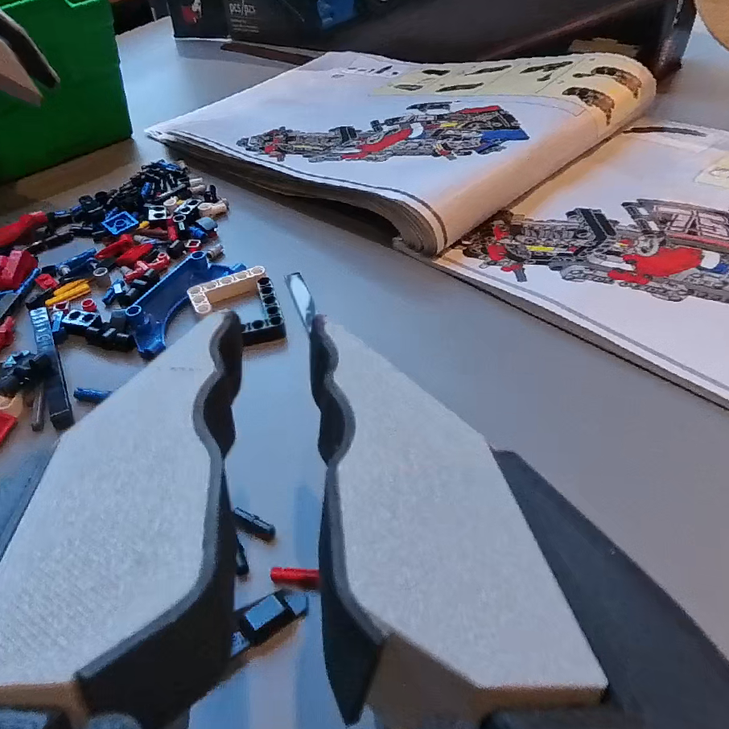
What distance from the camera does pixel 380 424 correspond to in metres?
0.102

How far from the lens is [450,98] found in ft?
1.358

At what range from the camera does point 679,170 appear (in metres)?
0.362

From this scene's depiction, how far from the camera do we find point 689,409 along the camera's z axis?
0.247 meters

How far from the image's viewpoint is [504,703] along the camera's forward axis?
0.065m

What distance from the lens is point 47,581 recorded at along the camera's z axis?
2.71 inches

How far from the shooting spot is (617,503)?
0.217 metres

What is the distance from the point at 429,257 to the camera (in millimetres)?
322

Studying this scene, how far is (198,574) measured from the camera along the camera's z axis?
0.238 feet
